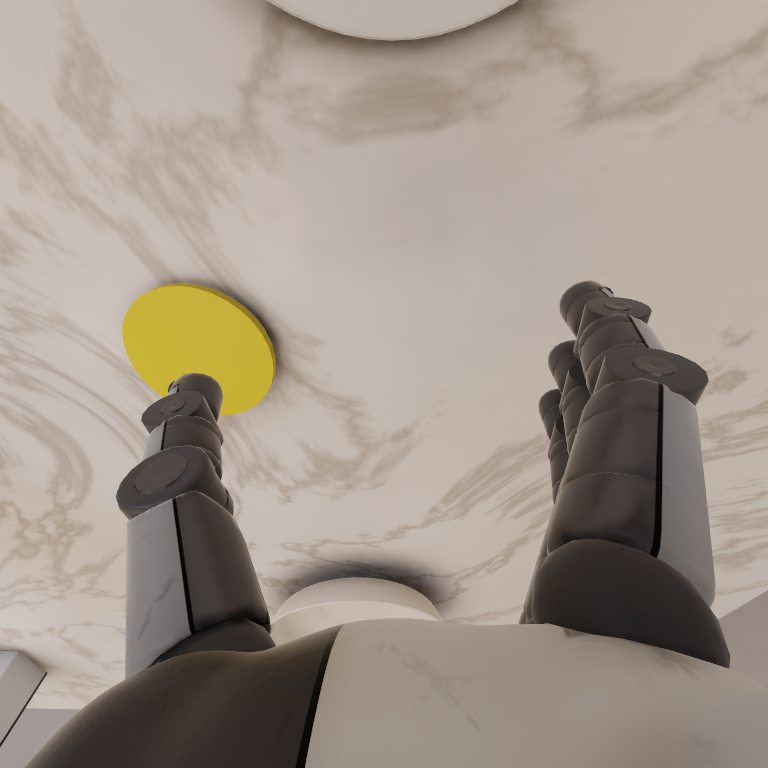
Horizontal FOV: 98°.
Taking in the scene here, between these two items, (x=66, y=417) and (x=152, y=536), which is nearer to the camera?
(x=152, y=536)

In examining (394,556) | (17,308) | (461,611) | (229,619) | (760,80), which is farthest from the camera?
(461,611)

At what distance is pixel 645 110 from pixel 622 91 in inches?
0.71

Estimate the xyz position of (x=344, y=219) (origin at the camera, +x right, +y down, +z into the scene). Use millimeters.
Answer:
(-25, -105, 214)

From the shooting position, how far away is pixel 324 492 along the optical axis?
36.7cm

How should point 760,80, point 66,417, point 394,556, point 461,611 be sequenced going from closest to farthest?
point 760,80, point 66,417, point 394,556, point 461,611

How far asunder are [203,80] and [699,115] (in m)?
0.272

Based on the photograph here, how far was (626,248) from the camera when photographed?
0.227m

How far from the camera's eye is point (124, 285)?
0.236 m

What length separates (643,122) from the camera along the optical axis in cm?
18.8

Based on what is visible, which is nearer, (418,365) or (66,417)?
(418,365)

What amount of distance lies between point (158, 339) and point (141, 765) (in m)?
0.267

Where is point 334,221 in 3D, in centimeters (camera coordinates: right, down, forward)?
(-3.2, -10.4, 21.5)

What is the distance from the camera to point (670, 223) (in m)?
0.218

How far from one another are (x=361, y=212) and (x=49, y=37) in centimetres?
17.1

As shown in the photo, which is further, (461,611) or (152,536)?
(461,611)

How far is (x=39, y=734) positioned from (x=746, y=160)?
415.8 centimetres

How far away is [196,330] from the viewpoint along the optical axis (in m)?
0.240

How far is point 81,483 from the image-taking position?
1.157ft

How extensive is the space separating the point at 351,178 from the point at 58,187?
0.177 metres

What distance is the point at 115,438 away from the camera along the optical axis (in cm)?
31.7

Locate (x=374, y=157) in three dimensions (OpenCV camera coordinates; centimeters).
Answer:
(-0.6, -13.3, 19.6)

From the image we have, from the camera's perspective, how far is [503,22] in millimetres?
165
